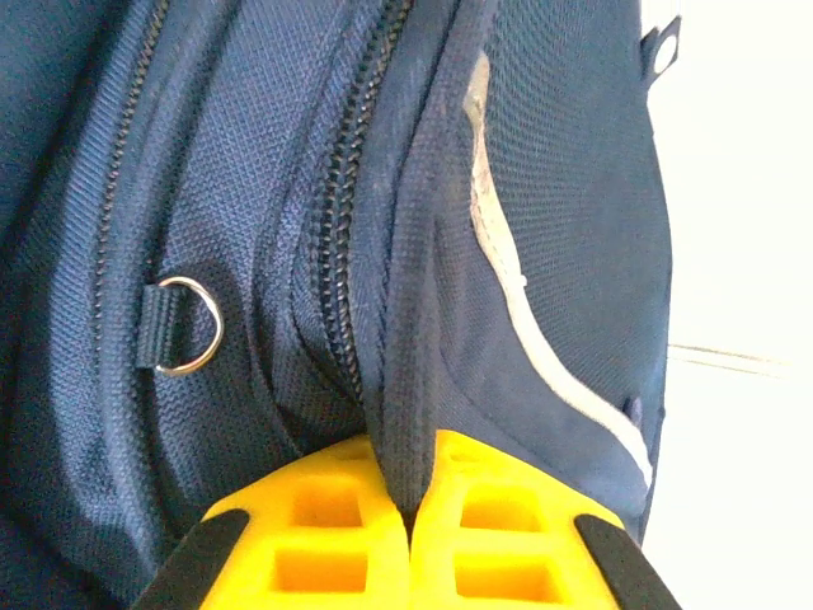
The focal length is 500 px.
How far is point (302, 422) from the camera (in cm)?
8.0
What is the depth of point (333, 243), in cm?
7.0
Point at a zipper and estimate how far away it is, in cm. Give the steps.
Position in the image: (334, 206)
Opposite edges: (331, 352), (373, 29)
Size in the image = sqrt((373 - 331)^2 + (352 - 29)^2) = 326 px
Physical size ≈ 4.5 cm
Distance from the camera = focal length * physical size / size in the image = 500 * 4.5 / 326 = 6.9 cm
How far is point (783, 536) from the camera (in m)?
0.56
